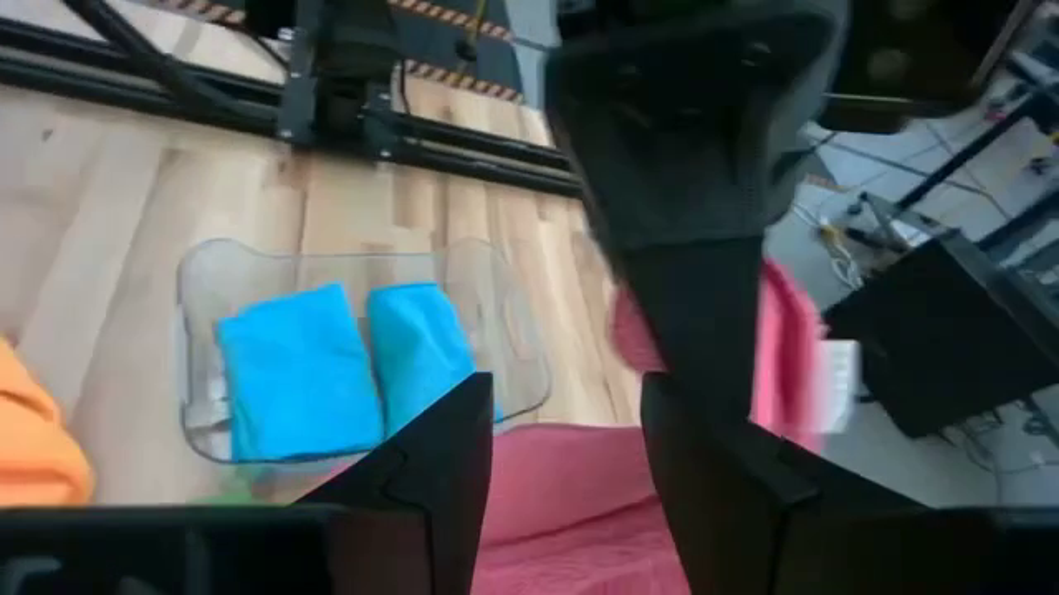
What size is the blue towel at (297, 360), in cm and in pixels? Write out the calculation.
Actual size ≈ 12.9 cm
Endpoints: (289, 296), (309, 455)
Apparent size = √((309 - 289)² + (455 - 296)²) = 160 px
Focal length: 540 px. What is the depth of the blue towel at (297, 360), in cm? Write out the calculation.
Distance from the camera = focal length · actual size / apparent size = 540 · 12.9 / 160 = 43.5 cm
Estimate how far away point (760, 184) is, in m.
0.11
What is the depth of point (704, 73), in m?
0.11
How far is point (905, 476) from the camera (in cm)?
198.9
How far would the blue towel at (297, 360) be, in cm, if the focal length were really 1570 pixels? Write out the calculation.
Distance from the camera = focal length · actual size / apparent size = 1570 · 12.9 / 160 = 126.6 cm
